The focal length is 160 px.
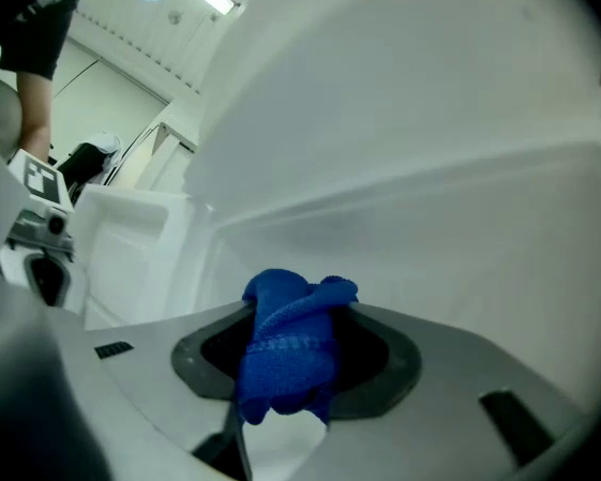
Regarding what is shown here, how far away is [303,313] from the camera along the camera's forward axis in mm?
85

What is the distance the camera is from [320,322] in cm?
8.5

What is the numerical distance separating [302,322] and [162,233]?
0.154 m

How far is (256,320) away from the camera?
8.5 cm

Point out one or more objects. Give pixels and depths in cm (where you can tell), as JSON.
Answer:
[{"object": "white inner wall", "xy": [430, 231]}, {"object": "cloth", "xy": [296, 317], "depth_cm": 8.3}]

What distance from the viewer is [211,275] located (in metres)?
0.126

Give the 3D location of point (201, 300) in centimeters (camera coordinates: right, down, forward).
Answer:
(-8.2, 5.2, 12.0)

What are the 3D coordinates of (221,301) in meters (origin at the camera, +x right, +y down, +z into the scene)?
(-0.065, 0.052, 0.122)

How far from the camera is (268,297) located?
93 mm

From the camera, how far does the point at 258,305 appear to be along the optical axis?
92 millimetres

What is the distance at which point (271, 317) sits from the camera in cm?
8.2

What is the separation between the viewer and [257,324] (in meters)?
0.083
